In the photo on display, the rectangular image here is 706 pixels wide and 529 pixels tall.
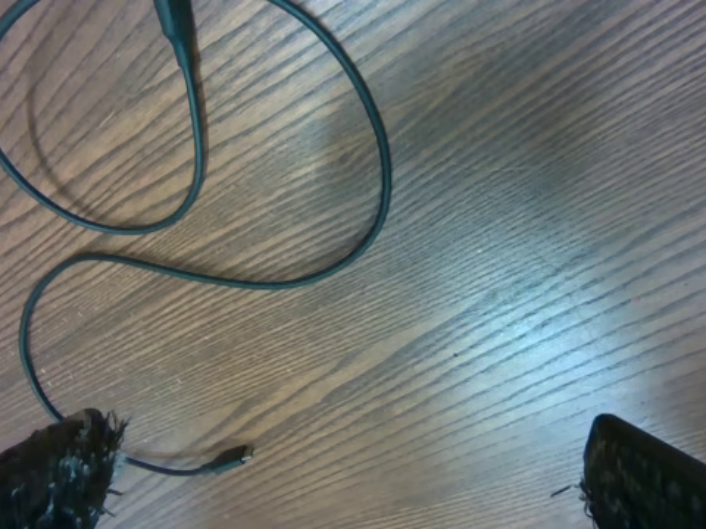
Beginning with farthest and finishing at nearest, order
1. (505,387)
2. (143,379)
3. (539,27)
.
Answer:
1. (143,379)
2. (505,387)
3. (539,27)

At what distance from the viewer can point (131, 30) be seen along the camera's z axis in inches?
7.91

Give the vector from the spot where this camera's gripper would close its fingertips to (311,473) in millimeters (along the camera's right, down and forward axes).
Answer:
(-27, 101, 213)

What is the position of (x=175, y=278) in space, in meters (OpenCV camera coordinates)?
(-0.095, 0.008, 0.256)

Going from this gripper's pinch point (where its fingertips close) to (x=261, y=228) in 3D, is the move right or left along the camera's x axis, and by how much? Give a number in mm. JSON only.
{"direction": "left", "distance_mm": 45}

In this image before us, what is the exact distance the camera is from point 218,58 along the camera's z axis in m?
0.199

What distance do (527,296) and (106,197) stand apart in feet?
0.697

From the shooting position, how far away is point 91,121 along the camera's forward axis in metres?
0.223

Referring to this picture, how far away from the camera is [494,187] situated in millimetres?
202

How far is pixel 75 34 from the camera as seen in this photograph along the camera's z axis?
20.6 cm

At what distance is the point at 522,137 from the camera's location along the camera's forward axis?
7.51 inches

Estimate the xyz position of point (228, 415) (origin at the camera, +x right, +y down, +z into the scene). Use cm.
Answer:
(-7.7, 9.4, 29.7)

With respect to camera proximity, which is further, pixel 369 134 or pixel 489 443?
pixel 489 443

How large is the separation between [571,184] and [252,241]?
14.7 centimetres

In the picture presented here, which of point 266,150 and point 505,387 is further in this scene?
point 505,387

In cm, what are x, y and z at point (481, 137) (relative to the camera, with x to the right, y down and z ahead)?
(5.3, -5.2, 19.4)

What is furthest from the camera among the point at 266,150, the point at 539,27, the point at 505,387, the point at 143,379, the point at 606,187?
the point at 143,379

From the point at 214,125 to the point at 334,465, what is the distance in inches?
8.41

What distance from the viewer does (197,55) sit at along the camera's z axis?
0.657 ft

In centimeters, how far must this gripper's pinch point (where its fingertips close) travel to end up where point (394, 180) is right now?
13.6

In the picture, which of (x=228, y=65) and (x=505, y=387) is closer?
(x=228, y=65)

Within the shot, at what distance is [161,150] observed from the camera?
0.734ft

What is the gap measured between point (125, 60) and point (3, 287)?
0.169m

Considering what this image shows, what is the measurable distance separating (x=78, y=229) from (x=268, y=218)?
10.9cm

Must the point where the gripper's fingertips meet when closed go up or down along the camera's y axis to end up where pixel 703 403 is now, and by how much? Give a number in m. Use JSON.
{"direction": "down", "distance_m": 0.033}

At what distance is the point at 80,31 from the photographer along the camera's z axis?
205 mm

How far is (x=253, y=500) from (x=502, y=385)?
19.8 centimetres
